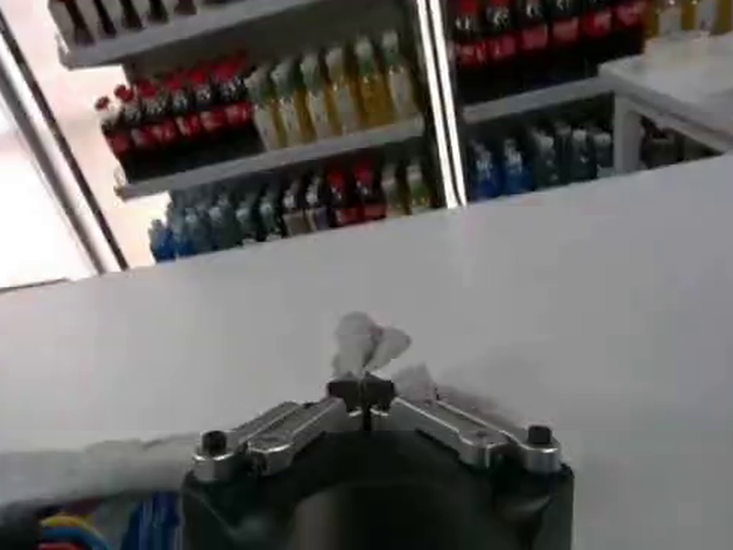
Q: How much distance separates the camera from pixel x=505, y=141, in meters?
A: 1.41 metres
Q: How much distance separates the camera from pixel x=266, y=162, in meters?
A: 1.32 metres
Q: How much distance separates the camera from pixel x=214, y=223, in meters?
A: 1.43 metres
